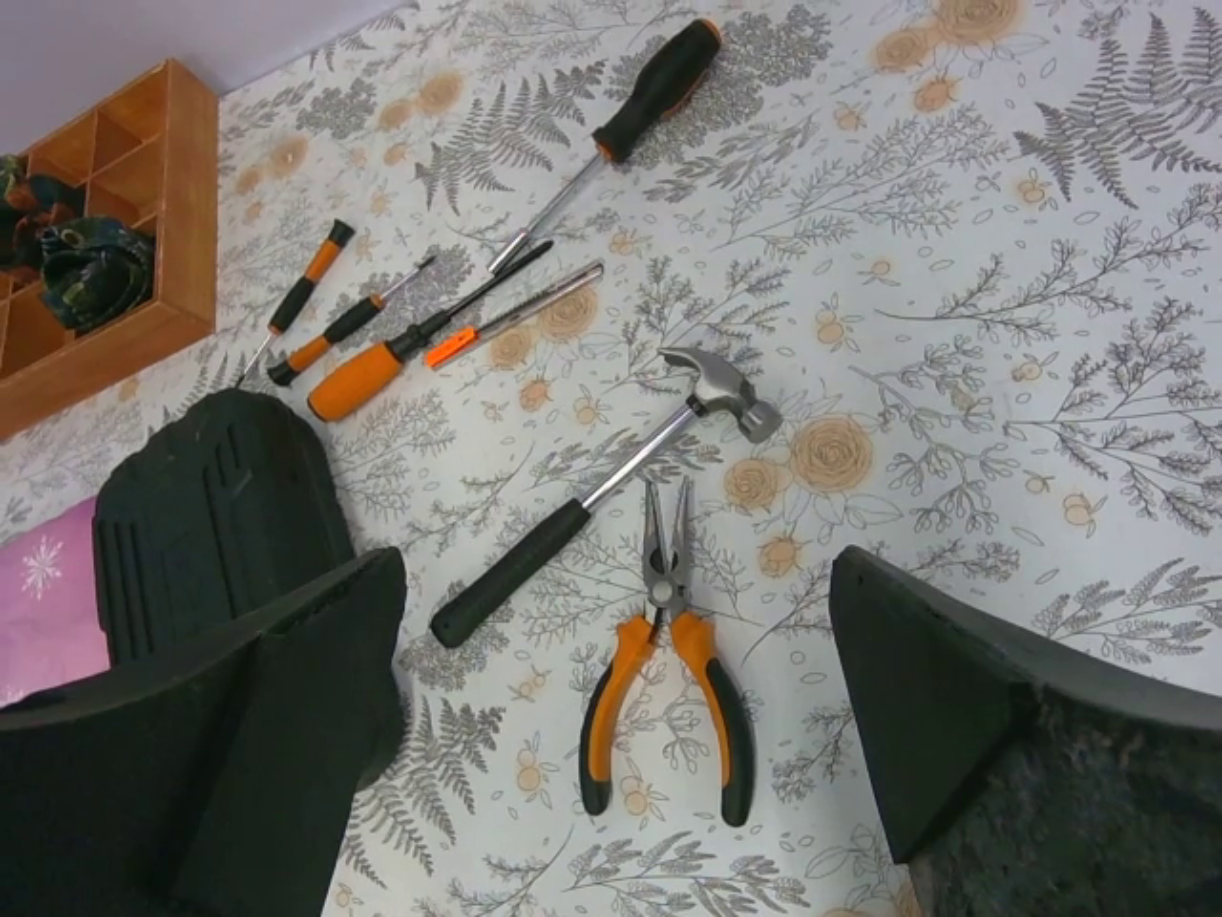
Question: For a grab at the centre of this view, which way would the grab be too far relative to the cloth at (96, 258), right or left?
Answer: Right.

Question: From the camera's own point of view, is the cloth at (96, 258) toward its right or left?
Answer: Left.

